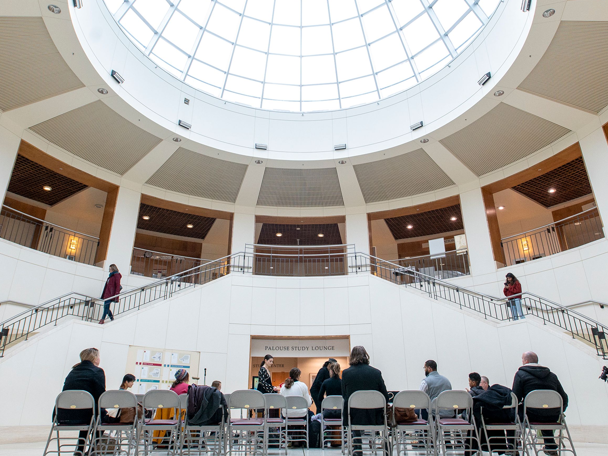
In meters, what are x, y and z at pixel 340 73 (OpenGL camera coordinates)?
(1.42, 5.97, -17.37)

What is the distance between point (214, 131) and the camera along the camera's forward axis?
15.9 meters

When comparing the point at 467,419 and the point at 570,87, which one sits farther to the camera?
the point at 570,87

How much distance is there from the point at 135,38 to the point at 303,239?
12.3 meters

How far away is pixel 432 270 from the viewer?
17561 millimetres

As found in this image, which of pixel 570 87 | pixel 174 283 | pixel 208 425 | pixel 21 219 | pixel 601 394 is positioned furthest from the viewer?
pixel 21 219

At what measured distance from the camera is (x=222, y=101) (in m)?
16.3

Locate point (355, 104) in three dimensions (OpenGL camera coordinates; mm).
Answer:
(1971, 4778, -17471)

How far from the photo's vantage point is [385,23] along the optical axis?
16.1 m

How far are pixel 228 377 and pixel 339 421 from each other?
739 centimetres

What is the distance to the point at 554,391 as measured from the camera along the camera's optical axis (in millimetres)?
5843

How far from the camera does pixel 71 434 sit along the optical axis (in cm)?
1017

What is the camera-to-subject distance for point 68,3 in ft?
31.5

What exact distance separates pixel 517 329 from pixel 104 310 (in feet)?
34.8

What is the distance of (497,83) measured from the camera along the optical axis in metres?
12.3

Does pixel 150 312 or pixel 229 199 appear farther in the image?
pixel 229 199

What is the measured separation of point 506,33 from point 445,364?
9.03m

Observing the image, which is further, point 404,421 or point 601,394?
point 601,394

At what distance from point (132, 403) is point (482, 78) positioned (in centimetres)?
1187

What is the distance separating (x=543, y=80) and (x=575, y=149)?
327 centimetres

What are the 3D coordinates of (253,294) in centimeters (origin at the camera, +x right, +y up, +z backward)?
(-164, -208, -1521)

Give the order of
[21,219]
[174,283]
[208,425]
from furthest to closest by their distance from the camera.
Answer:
[21,219]
[174,283]
[208,425]

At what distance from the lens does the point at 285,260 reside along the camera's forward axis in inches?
690
